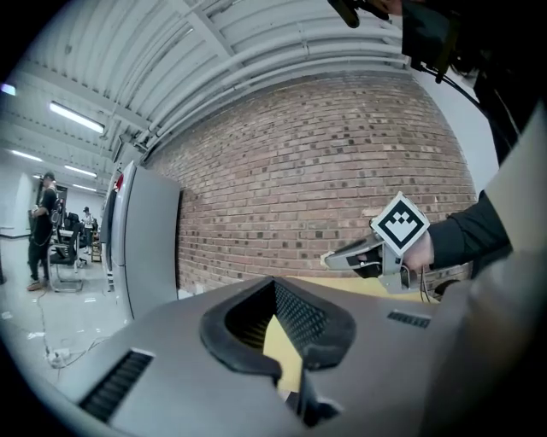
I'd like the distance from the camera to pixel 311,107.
Around 86.3 cm.
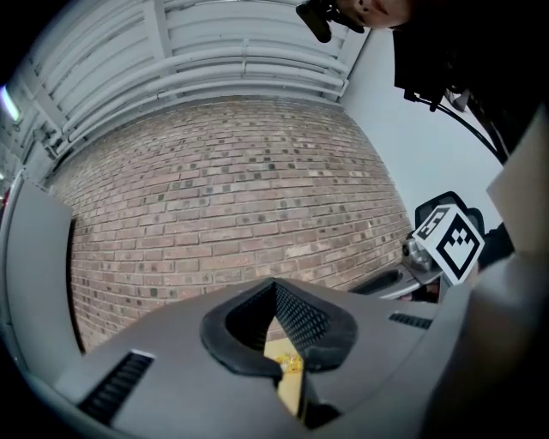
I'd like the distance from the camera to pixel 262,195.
Around 64.9 cm.
